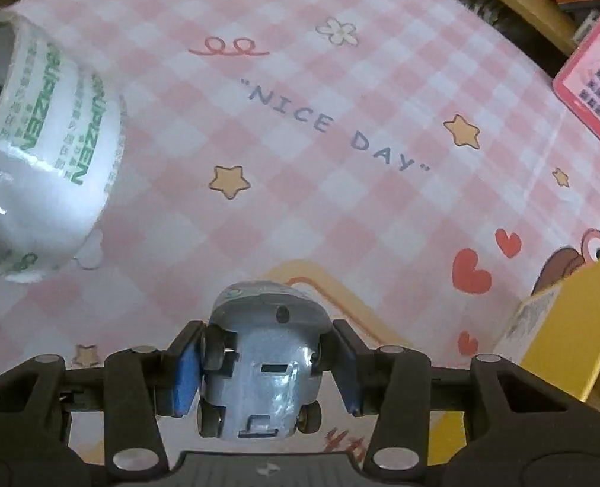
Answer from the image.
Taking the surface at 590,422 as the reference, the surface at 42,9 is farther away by 260 mm.
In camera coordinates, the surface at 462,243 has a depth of 304 mm.
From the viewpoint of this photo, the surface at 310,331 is 116 mm away.
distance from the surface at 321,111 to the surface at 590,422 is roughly 297 mm
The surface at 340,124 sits 323 mm from the camera.
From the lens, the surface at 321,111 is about 325 mm away.
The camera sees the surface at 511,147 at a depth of 356 mm.
